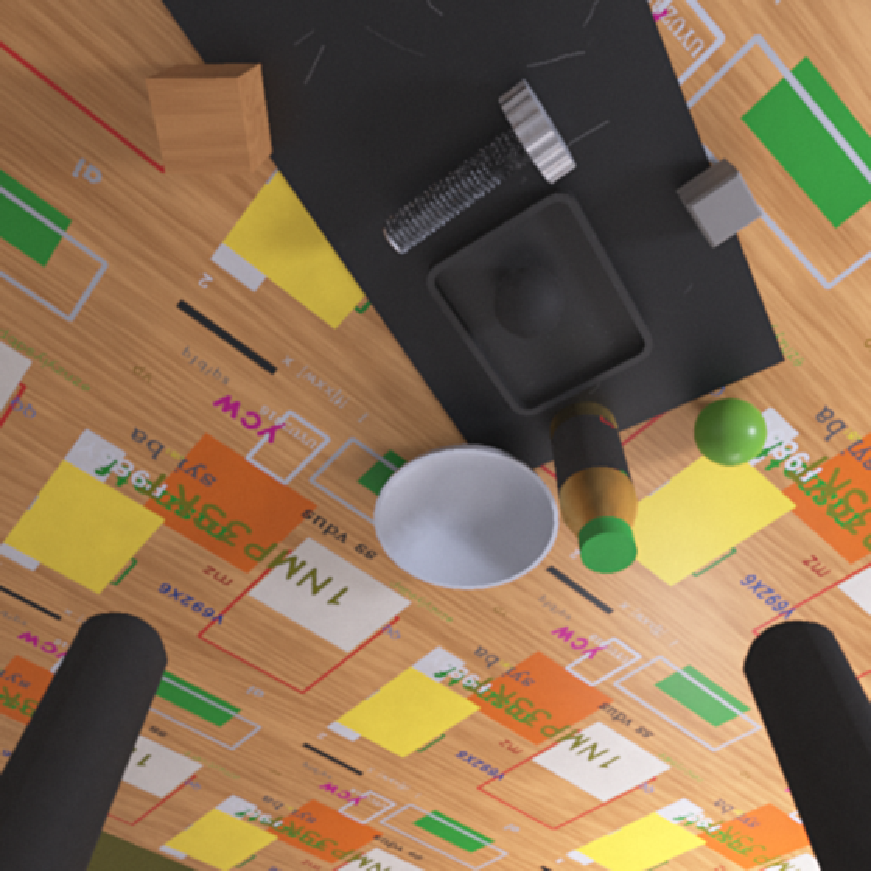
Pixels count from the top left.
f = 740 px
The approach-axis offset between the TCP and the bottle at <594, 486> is 9.7 inches.
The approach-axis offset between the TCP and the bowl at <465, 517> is 13.0 inches.
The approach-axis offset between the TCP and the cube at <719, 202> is 11.9 inches.
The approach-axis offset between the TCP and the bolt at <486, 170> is 11.8 inches.
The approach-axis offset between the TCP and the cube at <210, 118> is 11.5 inches.
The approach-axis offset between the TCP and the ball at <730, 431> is 11.5 inches.
